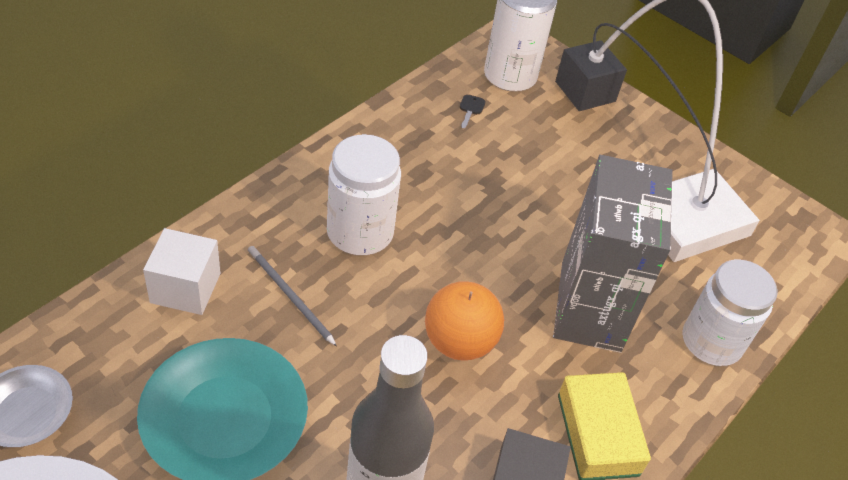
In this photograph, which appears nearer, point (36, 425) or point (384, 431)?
point (384, 431)

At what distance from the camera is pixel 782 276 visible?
1006 millimetres

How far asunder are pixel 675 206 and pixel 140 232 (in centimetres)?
120.9

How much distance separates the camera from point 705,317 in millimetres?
887

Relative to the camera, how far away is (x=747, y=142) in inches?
88.61

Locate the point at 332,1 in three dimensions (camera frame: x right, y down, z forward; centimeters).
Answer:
(-23.3, -60.6, 243.1)

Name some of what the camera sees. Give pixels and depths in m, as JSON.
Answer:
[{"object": "key", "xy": [471, 107], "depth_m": 1.119}, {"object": "pen", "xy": [291, 295], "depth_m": 0.916}]

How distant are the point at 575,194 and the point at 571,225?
0.153 feet

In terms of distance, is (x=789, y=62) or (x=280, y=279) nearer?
(x=280, y=279)

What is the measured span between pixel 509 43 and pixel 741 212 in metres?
0.319

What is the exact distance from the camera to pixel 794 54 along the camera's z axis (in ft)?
8.165

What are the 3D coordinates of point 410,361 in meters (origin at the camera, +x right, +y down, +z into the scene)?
(-0.009, 0.079, 0.618)

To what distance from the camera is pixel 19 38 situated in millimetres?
2221

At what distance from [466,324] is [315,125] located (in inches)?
53.53

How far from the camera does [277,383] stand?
84.9 cm

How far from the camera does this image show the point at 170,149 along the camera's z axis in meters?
2.046

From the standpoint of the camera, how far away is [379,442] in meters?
0.666

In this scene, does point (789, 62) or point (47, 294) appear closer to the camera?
point (47, 294)
